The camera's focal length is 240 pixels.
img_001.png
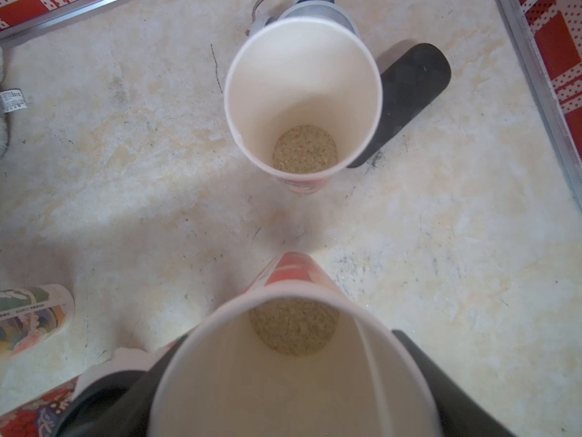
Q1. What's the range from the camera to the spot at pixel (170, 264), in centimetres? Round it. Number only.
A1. 31

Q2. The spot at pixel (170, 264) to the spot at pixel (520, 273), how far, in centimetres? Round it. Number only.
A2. 42

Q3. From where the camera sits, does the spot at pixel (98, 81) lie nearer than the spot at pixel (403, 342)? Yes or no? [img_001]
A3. No

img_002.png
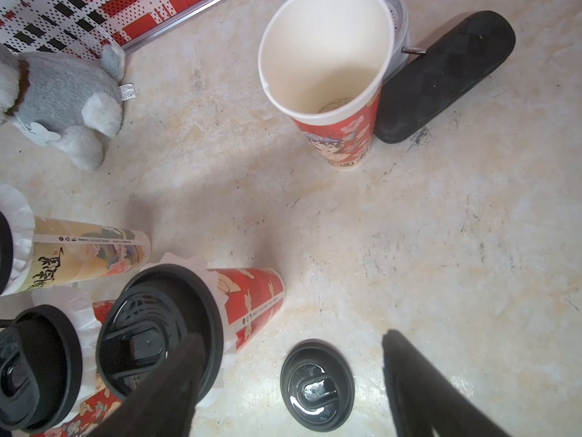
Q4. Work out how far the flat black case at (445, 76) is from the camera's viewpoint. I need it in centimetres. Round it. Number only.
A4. 26

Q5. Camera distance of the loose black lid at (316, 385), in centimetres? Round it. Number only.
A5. 29

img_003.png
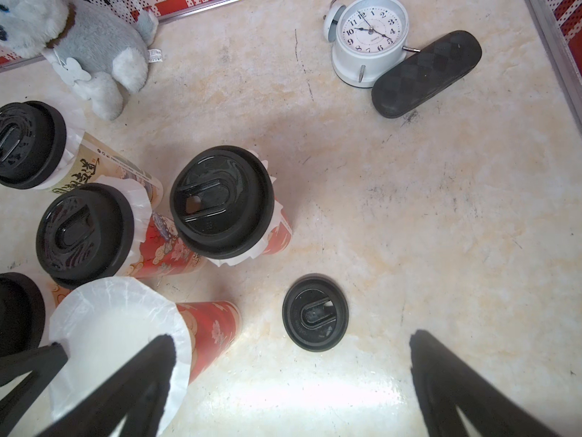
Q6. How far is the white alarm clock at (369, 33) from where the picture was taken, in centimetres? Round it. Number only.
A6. 36

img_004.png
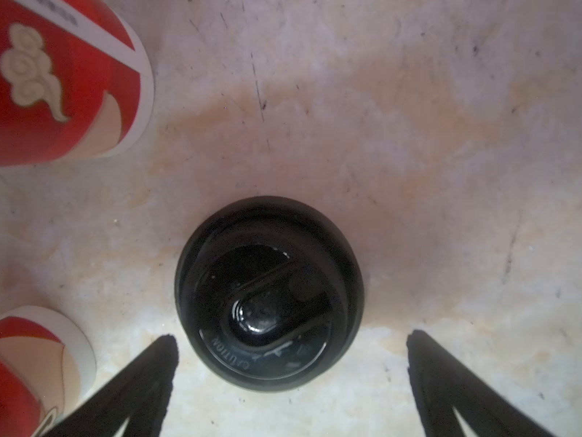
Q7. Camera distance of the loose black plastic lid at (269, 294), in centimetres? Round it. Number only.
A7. 11

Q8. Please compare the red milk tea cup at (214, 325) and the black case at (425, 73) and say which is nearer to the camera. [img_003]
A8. red milk tea cup

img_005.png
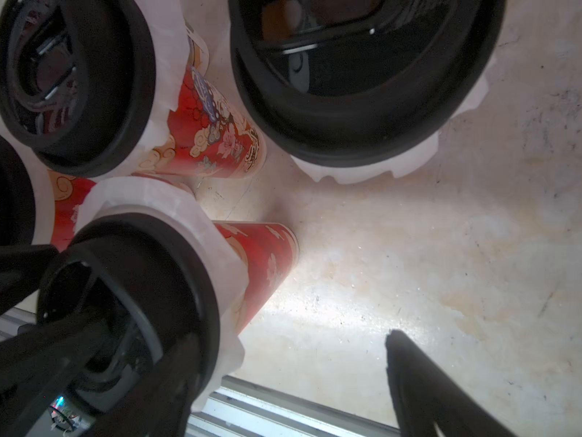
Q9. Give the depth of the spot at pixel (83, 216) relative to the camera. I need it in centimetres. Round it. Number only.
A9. 12

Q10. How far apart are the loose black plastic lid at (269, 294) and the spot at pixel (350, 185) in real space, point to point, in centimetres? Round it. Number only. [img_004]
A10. 6

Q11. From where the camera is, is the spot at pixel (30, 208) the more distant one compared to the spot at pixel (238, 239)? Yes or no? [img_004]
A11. Yes

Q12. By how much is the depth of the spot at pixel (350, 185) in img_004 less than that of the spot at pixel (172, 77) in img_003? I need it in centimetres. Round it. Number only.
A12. 36

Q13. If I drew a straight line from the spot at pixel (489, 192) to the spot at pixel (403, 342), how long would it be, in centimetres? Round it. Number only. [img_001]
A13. 29

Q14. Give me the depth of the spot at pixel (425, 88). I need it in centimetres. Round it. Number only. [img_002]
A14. 27

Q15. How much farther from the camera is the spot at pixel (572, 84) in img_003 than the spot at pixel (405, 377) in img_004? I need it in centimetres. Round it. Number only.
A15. 23

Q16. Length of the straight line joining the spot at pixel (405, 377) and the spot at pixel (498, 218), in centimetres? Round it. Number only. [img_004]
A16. 9

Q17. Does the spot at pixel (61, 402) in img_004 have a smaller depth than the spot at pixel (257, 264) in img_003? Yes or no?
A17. Yes

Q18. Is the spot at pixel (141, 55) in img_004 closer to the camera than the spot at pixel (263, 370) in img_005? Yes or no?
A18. Yes

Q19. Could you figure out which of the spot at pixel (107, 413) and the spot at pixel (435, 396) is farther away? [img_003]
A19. spot at pixel (435, 396)

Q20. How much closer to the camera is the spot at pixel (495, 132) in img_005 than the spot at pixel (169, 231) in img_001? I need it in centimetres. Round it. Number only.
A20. 10

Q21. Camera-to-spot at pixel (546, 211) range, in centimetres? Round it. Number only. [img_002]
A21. 25

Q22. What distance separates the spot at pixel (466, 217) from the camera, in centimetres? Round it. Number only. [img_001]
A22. 29

